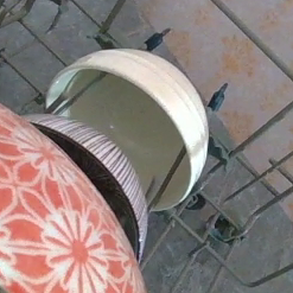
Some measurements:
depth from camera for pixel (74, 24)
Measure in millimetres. 501 mm.
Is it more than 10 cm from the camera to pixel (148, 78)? Yes.
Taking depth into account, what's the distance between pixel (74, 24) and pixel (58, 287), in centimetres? 46.8 cm.
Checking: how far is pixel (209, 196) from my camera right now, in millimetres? 457 mm.
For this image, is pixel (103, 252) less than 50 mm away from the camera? No.
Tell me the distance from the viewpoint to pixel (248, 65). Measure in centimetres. 57.5 cm.
